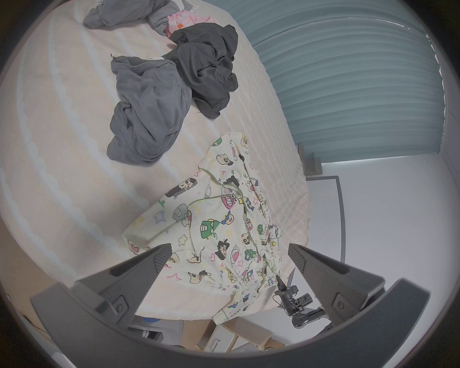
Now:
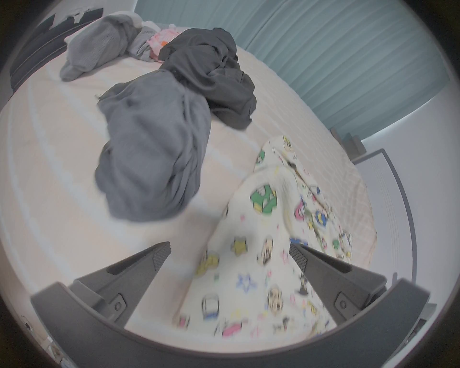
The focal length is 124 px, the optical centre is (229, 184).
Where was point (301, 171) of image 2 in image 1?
[247, 164]
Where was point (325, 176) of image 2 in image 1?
[270, 176]
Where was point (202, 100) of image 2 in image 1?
[188, 90]
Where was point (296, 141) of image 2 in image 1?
[255, 141]
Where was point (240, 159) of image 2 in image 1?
[201, 139]
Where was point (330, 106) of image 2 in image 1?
[305, 124]
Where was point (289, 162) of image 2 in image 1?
[240, 154]
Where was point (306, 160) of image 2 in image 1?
[257, 158]
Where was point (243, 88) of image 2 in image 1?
[221, 89]
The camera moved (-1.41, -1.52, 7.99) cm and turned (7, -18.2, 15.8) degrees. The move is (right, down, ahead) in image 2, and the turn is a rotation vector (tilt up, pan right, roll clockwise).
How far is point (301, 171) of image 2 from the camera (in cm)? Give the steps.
In image 1: (247, 164)
Lens distortion: too large to triangulate
Depth ~ 26.9 cm
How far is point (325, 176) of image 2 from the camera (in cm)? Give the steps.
In image 1: (270, 176)
Lens distortion: too large to triangulate
Depth ~ 39.9 cm
